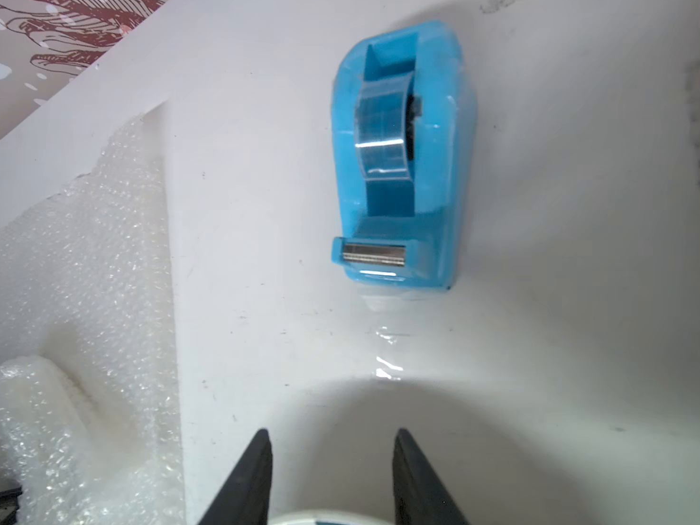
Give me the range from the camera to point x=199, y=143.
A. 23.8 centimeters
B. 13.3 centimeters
A
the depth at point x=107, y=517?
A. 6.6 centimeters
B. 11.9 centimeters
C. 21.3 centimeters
C
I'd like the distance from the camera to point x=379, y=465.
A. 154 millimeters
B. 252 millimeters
A
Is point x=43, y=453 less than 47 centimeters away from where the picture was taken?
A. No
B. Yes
B
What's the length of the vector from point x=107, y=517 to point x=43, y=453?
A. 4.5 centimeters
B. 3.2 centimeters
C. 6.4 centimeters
C
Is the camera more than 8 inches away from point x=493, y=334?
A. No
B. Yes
A
